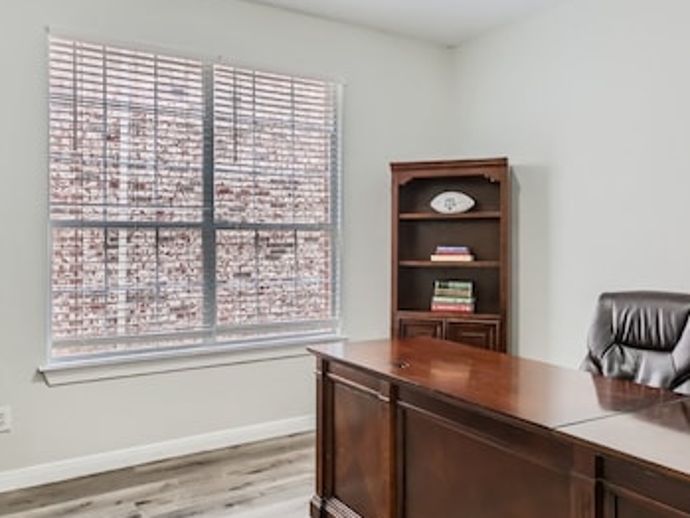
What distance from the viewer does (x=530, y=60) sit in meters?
3.93

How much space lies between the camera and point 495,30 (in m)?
4.18

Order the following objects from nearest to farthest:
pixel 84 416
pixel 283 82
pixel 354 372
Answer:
pixel 354 372 < pixel 84 416 < pixel 283 82

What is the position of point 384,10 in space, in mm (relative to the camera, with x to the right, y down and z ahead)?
(249, -1578, 3825)

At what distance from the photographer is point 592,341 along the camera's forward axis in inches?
101

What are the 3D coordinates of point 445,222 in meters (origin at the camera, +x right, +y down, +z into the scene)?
(0.69, -0.26, 4.24)

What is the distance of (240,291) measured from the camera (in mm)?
3739

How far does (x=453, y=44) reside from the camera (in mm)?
4490

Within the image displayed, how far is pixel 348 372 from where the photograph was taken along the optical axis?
247cm

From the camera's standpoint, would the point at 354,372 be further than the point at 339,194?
No

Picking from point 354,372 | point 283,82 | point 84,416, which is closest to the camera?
point 354,372

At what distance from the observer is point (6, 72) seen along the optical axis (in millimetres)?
2971

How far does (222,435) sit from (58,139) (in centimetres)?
189

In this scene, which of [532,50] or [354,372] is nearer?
[354,372]

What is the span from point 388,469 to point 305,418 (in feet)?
5.99

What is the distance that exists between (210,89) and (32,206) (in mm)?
1181

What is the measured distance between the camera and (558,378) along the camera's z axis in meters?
2.08

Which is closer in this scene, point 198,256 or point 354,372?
point 354,372

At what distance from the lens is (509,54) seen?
4092mm

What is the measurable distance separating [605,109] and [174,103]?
245 cm

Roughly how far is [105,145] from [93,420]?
1450mm

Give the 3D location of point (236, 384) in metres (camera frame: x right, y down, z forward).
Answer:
(-0.65, 0.74, 3.71)

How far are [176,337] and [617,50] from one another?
9.68 ft
